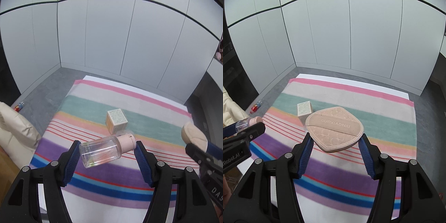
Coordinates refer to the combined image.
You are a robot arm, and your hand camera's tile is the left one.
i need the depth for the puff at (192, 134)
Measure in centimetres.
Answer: 12.7 centimetres
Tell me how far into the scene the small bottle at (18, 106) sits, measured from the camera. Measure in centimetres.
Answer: 78.3 centimetres
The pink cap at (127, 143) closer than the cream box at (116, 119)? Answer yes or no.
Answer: yes
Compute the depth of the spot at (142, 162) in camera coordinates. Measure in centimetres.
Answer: 8.7 centimetres
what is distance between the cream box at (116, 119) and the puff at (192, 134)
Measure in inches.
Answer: 7.6 inches
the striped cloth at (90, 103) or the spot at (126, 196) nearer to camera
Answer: the spot at (126, 196)
